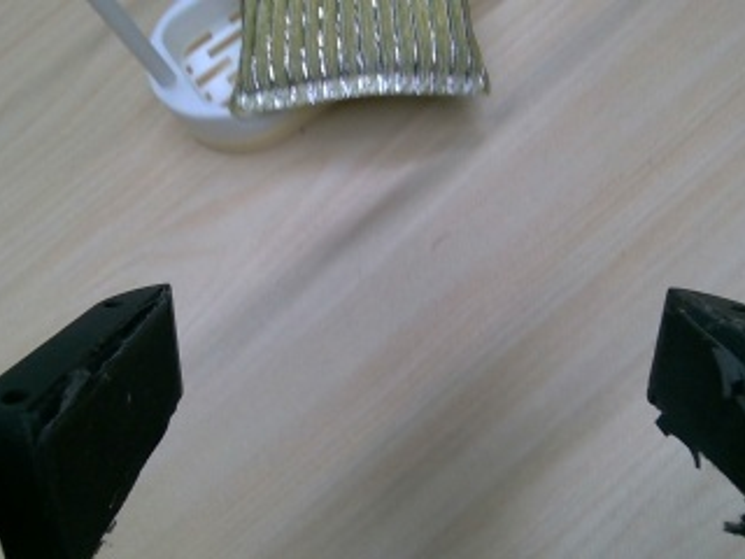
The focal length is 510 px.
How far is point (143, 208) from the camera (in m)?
0.211
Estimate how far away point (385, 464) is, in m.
0.168
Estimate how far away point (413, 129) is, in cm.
19.9
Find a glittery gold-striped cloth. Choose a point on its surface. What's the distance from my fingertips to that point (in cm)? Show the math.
Where the fingertips would meet: pixel (411, 313), depth ~ 11.4 cm
Glittery gold-striped cloth: pixel (329, 50), depth ~ 17.7 cm
Forward = object depth - fingertip depth = 17.7 - 11.4 = 6.3 cm
Right of the fingertips ~ -2.3 cm
Down from the fingertips ~ -8.8 cm
Distance = sqrt(forward**2 + right**2 + down**2) = sqrt(6.3**2 + (-2.3)**2 + (-8.8)**2) = 11.1 cm
